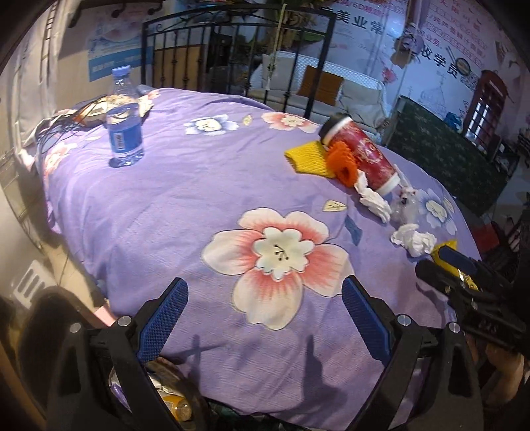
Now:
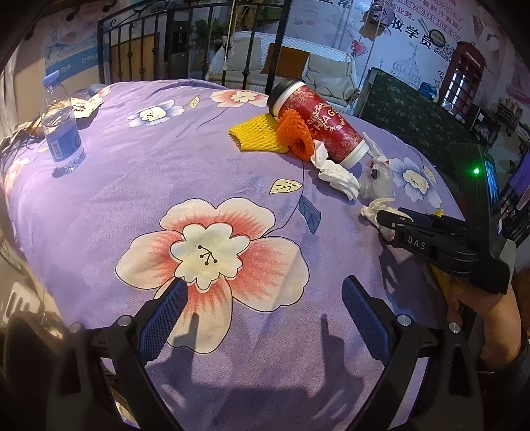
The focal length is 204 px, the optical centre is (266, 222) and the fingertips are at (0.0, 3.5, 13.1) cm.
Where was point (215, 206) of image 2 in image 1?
[283, 216]
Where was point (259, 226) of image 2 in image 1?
[320, 235]
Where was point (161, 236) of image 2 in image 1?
[244, 233]
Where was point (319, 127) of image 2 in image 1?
[362, 158]
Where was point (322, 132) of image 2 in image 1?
[364, 163]
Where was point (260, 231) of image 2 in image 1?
[321, 239]
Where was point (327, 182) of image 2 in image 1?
[366, 206]
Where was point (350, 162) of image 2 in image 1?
[384, 191]
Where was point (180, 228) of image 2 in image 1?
[260, 229]
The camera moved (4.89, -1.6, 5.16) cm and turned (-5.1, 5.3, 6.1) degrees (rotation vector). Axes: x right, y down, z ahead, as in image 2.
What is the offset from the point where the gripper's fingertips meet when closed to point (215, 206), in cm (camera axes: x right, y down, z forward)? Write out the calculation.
Same point in image 1: (283, 216)
Lens distortion: small
With the camera's turn undone = (283, 216) rotated by (5.1, -5.3, -6.1) degrees = (262, 197)
Shift in x = 262 − 215 = 47 px
Pixels from centre = 262 − 266 = -4 px
Depth = (focal length × move right − pixels from centre × move ahead) / shift = (204 × 4.89 − (-4) × 5.16) / 47 = (997.56 − (-20.64)) / 47 = 1018.2 / 47 = 21.7 cm
Right of the camera = (x − centre x) × depth / focal length = (215 − 266) × 21.7 / 204 = -5.4 cm
Down from the camera = (y − centre y) × depth / focal length = (206 − 222) × 21.7 / 204 = -1.7 cm
Offset = (right, down, depth) − fingertips = (-5.4, -1.7, 21.7) − (0.0, 3.5, 13.1) = (-5.4, -5.2, 8.6) cm
Would closing now pinch that exact spot? no
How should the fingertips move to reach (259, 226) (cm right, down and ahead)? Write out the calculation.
Same point in image 1: (320, 235)
Lens distortion: small
With the camera's turn undone = (320, 235) rotated by (5.1, -5.3, -6.1) degrees = (300, 212)
Shift in x = 300 − 259 = 41 px
Pixels from centre = 300 − 266 = 34 px
Depth = (focal length × move right − pixels from centre × move ahead) / shift = (204 × 4.89 − 34 × 5.16) / 41 = (997.56 − 175.44) / 41 = 822.12 / 41 = 20.1 cm
Right of the camera = (x − centre x) × depth / focal length = (259 − 266) × 20.1 / 204 = -0.7 cm
Down from the camera = (y − centre y) × depth / focal length = (226 − 222) × 20.1 / 204 = 0.4 cm
Offset = (right, down, depth) − fingertips = (-0.7, 0.4, 20.1) − (0.0, 3.5, 13.1) = (-0.7, -3.1, 7.0) cm
Would closing now pinch that exact spot? no
